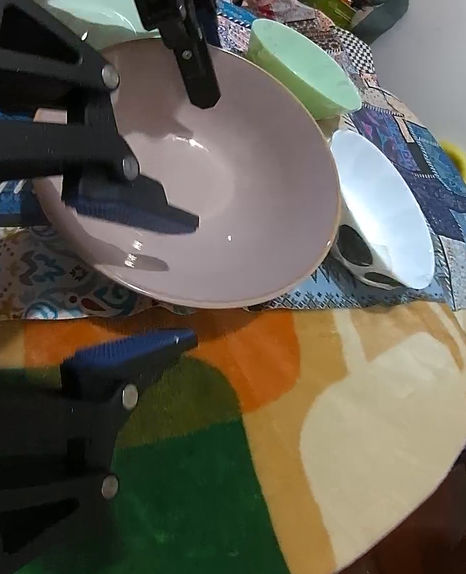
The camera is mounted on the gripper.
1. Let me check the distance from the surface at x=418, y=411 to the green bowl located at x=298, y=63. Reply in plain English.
About 38 cm, straight-line.
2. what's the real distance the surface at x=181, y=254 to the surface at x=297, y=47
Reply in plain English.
My estimate is 32 cm.
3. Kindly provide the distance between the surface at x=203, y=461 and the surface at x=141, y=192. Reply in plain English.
Approximately 11 cm.
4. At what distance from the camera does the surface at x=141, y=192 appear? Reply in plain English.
Maybe 9 cm.
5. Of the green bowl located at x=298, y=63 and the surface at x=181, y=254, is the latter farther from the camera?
no
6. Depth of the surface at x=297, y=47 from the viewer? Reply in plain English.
28 cm.
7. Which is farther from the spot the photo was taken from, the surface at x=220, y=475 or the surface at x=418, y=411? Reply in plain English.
The surface at x=418, y=411 is deeper.
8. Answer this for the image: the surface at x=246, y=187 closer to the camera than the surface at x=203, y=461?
no
